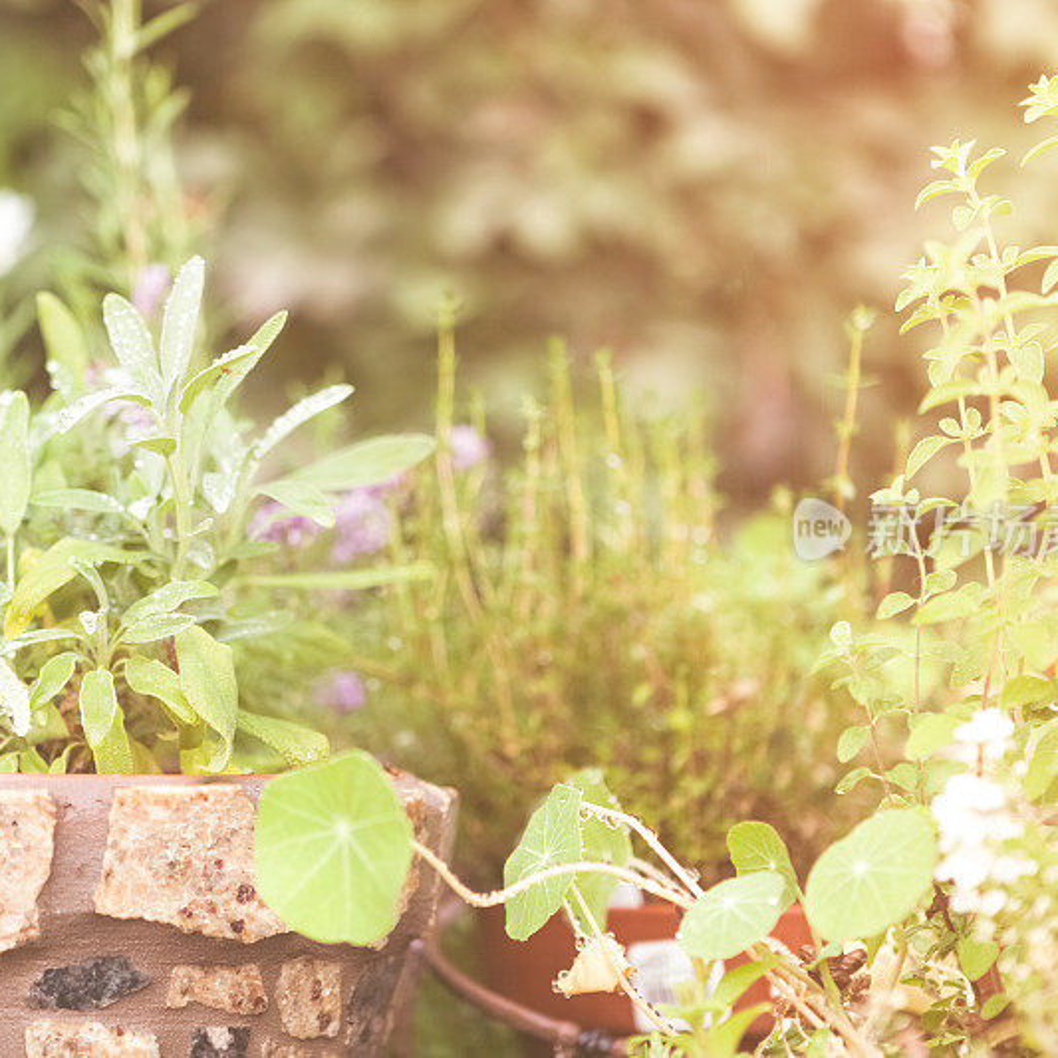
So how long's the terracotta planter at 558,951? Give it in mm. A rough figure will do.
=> 133
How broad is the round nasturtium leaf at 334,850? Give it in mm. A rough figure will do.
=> 47
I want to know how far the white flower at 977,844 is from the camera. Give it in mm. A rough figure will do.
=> 644
